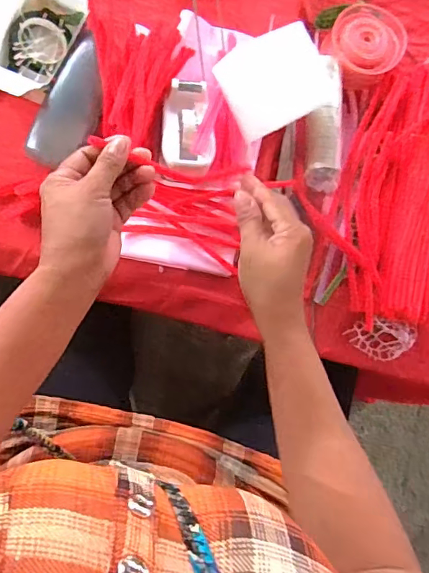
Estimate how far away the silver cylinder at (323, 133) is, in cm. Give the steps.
Opposite edges: (325, 55), (323, 193)
Real size ≈ 15.5 cm
Size in pixels = √((325 - 323)² + (193 - 55)²) = 138 px
Focal length ≈ 470 px
Depth = focal length · real size / size in pixels = 470 · 15.5 / 138 = 52.8 cm
